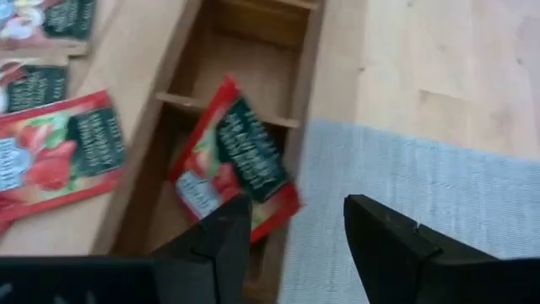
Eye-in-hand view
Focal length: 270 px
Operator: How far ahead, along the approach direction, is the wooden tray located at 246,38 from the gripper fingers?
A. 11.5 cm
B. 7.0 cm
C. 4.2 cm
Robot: A.
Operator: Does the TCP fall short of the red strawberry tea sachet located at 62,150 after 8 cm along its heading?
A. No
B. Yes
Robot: A.
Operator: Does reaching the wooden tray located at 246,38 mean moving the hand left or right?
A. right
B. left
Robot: B.
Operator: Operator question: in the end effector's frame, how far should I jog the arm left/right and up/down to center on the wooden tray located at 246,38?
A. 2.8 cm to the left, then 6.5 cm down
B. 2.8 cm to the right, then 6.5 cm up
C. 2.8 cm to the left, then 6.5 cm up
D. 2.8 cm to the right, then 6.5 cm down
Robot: C.
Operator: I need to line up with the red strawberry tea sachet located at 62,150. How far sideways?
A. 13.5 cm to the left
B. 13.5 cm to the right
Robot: A.
